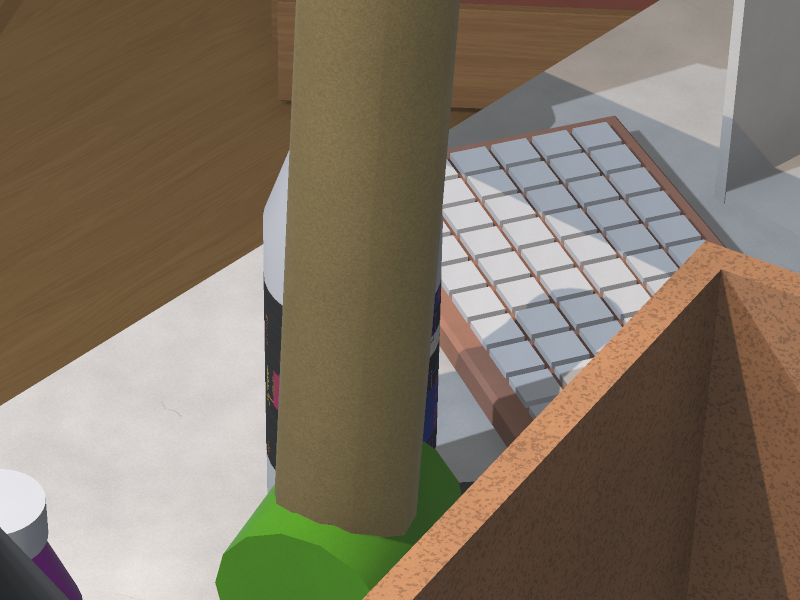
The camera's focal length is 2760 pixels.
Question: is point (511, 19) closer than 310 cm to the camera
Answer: yes

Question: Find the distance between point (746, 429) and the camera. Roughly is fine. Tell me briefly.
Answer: I'd say 78 cm.

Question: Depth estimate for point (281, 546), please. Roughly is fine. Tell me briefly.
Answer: Looks like 81 cm.

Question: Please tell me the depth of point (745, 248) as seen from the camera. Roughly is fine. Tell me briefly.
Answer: Estimated at 115 cm.

